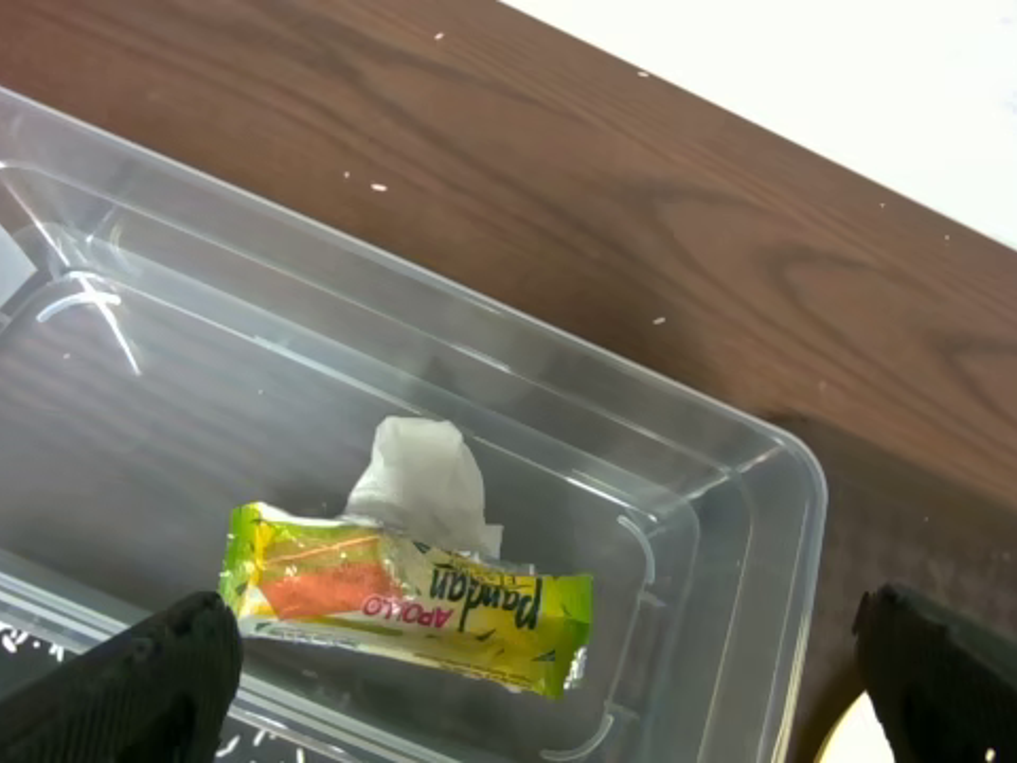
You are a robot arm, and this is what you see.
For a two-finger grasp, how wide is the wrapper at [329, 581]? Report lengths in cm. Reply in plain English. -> The wrapper at [329, 581] is roughly 4.1 cm across.
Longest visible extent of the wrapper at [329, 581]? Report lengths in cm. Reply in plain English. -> The physical length of the wrapper at [329, 581] comes to roughly 13.6 cm.
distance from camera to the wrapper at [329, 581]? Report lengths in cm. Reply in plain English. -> As far as I can tell, the wrapper at [329, 581] is 24.8 cm from the camera.
